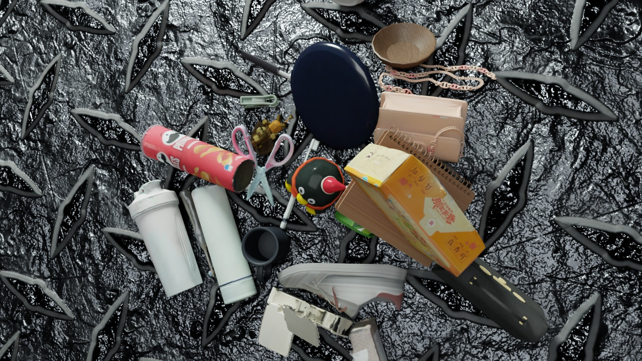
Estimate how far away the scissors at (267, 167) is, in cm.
87.9
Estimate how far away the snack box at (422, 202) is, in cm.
70.3
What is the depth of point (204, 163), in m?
0.859
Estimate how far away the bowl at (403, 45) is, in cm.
85.4
